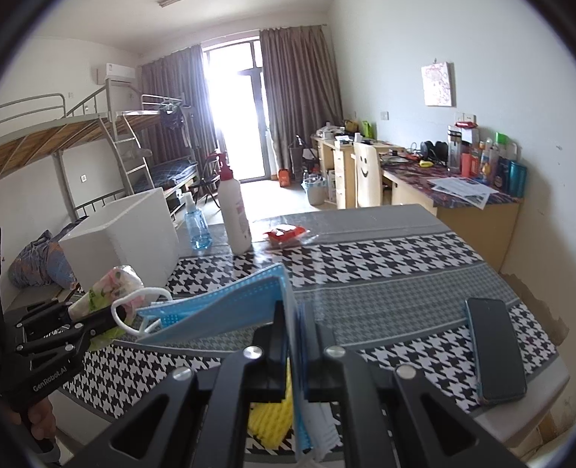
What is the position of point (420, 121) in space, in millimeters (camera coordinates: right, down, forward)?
(950, -838, 1329)

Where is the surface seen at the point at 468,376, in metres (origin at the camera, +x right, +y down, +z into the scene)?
(0.197, 0.151, 0.155)

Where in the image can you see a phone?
[495, 352]

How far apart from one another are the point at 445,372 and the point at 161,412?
261 millimetres

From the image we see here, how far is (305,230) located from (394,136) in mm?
1842

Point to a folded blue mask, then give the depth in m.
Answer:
(232,304), 0.110 m

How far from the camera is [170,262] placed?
0.407 metres

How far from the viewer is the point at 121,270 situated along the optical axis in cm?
15.9

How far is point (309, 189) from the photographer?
8.483 feet

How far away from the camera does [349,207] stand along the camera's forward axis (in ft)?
6.263

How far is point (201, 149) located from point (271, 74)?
166.2 centimetres

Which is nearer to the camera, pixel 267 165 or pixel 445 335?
pixel 445 335

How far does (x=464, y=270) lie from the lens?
307mm

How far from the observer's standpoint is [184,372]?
0.061 m

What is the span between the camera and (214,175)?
3.093 m

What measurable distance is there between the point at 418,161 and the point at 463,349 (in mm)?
1138

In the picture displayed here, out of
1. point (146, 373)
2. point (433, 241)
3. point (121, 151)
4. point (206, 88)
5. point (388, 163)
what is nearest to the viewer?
point (146, 373)

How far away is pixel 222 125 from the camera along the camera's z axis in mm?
3488

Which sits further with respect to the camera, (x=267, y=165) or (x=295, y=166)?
(x=267, y=165)
